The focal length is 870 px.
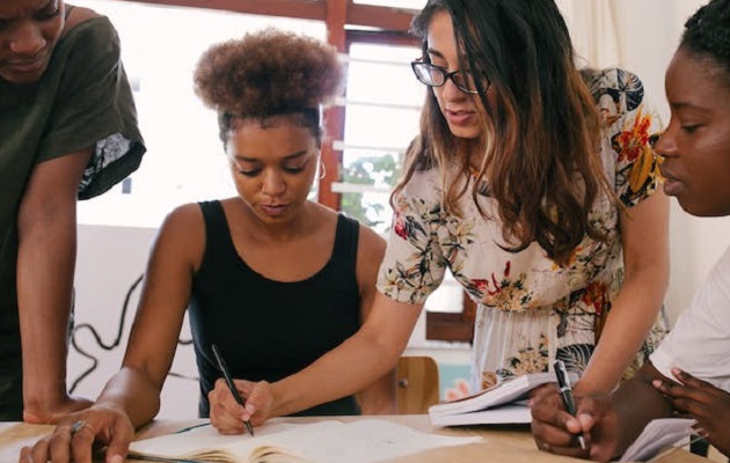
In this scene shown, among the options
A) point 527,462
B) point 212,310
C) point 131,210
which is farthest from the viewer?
point 131,210

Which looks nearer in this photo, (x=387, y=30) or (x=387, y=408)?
(x=387, y=408)

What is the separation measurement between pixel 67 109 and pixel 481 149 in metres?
0.62

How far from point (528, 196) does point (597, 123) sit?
15 centimetres

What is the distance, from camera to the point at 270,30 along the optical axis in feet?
5.37

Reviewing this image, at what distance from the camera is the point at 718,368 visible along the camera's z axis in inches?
44.0

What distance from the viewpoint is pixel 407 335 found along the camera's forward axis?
55.9 inches

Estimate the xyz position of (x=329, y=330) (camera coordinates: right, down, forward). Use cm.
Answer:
(-6, 18, 160)

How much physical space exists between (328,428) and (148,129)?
2.41m

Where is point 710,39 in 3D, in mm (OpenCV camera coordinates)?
(444, -246, 1116)

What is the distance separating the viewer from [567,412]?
1.03m

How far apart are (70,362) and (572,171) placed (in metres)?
2.18

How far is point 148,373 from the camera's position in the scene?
139 cm

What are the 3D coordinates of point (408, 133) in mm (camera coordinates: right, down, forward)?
(182, -409, 3629)

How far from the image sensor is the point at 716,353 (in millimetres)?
1121

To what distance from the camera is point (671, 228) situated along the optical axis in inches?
126

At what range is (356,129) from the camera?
3.58m

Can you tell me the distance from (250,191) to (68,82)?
0.39 metres

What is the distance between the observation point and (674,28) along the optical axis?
331 centimetres

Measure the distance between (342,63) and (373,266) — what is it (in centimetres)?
40

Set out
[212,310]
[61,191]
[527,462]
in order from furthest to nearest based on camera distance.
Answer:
[212,310] → [61,191] → [527,462]

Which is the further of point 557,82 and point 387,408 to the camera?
point 387,408

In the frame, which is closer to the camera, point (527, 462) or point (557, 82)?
point (527, 462)
